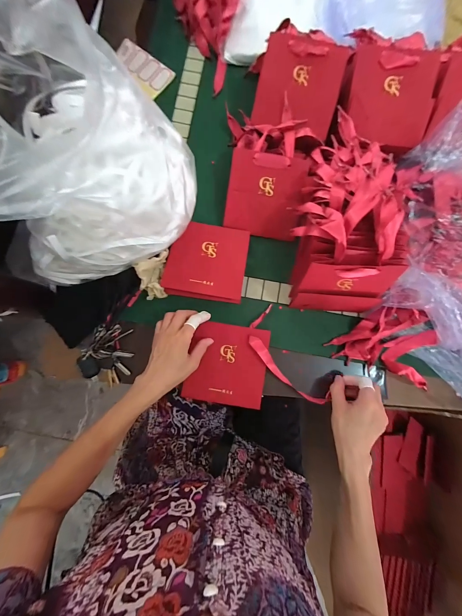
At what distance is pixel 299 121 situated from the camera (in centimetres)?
43.6

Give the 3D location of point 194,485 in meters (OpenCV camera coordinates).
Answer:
(-0.051, 0.247, 0.340)

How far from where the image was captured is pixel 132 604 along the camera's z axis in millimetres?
199

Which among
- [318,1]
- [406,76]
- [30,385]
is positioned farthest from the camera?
[30,385]

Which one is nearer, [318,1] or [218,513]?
[218,513]

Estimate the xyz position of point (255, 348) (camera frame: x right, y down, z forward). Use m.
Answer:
(0.044, 0.071, 0.433)

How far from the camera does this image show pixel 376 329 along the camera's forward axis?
0.43 meters

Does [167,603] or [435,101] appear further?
[435,101]

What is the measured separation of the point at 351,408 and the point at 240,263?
0.984ft

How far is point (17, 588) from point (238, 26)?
2.978 feet

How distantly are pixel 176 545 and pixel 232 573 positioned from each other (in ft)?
0.20

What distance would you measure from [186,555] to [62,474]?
0.20 meters

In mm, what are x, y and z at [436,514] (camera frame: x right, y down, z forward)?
(604, 608, 721)

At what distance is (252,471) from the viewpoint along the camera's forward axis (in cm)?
45.5

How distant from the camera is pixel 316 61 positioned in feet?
1.38

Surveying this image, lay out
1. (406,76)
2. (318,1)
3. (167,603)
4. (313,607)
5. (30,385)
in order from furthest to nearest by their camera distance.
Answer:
(30,385), (318,1), (406,76), (313,607), (167,603)

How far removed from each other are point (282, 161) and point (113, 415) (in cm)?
49.3

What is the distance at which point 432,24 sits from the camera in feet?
1.63

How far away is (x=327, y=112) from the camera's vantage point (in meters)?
0.43

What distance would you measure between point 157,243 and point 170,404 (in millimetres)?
338

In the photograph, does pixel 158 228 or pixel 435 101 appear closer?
pixel 158 228

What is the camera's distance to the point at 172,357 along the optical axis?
0.37 metres

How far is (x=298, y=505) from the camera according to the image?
456 millimetres
